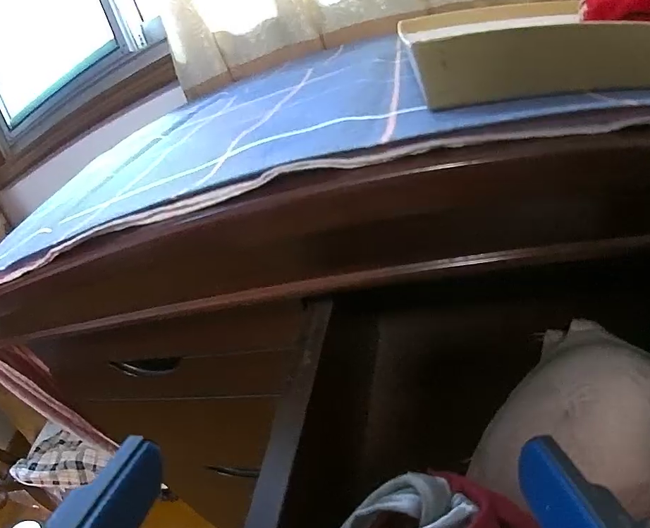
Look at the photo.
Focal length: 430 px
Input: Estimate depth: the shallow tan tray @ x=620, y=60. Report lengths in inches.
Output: Estimated at 6 in.
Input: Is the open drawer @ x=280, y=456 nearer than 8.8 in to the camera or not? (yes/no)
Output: yes
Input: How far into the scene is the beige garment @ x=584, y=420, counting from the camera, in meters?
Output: Its depth is about 0.16 m.
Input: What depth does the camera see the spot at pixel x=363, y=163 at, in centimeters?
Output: It's 16 cm away.
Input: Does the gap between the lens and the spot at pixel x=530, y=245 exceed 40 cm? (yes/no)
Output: no
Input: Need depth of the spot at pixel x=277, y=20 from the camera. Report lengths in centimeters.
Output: It's roughly 65 cm from the lens.
